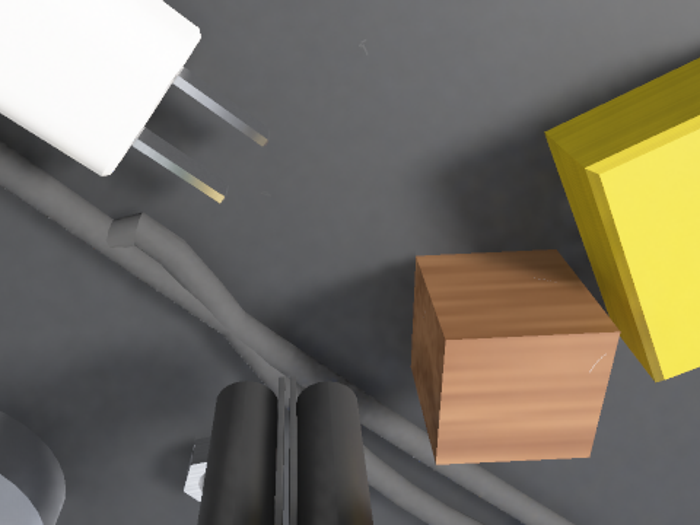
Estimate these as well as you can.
Estimate the distance that separates the block @ (508,356) and the charger @ (64,70). I need it in inches.
The block @ (508,356) and the charger @ (64,70) are 3.3 in apart.
please estimate depth for the block @ (508,356)
I need it in inches.
The block @ (508,356) has a depth from the camera of 4.3 in.
Of the two, the charger @ (64,70) and the spot at (458,171), which one is farther back?
Measured from the camera, the farther of the charger @ (64,70) and the spot at (458,171) is the spot at (458,171).
